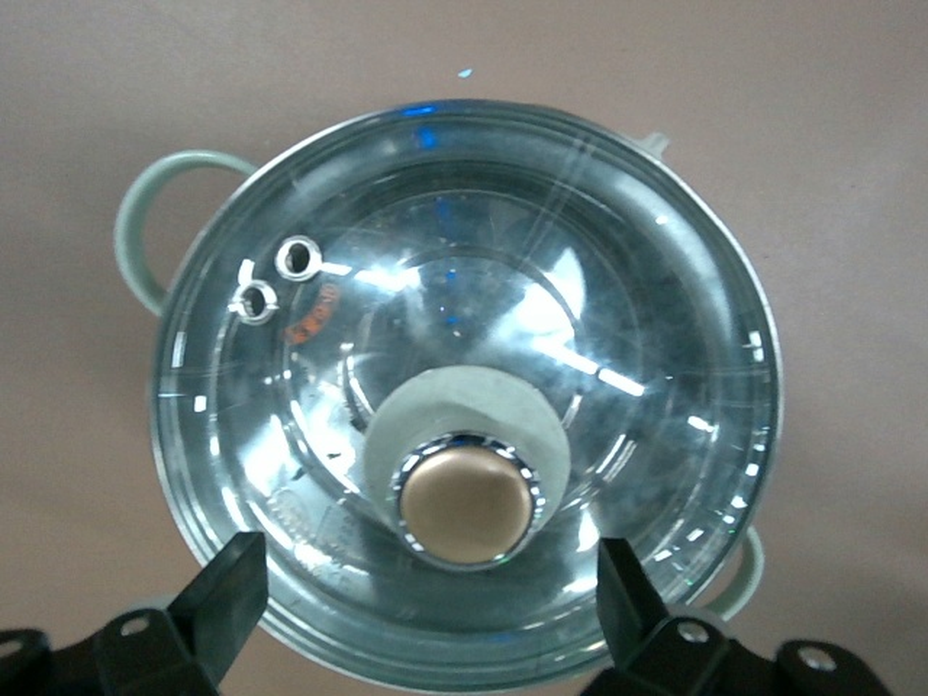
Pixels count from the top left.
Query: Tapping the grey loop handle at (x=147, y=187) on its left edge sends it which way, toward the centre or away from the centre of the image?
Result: toward the centre
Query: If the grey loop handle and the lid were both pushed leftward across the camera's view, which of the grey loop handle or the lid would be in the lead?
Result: the grey loop handle
